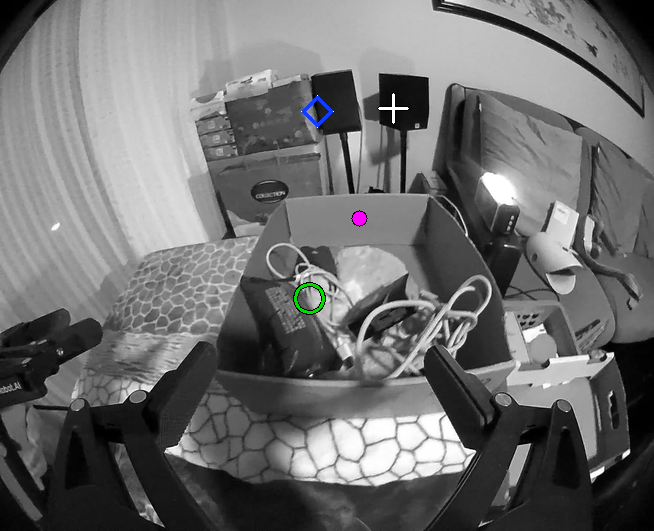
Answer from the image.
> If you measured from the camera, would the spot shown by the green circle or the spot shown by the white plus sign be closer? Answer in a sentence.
The spot shown by the green circle is in front.
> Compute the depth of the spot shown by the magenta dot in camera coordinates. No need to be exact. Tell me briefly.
Maybe 393 mm.
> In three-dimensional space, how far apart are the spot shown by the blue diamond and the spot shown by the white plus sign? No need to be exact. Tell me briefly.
Around 293 mm.
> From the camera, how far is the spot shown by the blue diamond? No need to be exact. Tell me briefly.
Close to 698 mm.
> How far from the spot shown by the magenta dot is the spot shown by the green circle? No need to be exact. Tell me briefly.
175 mm
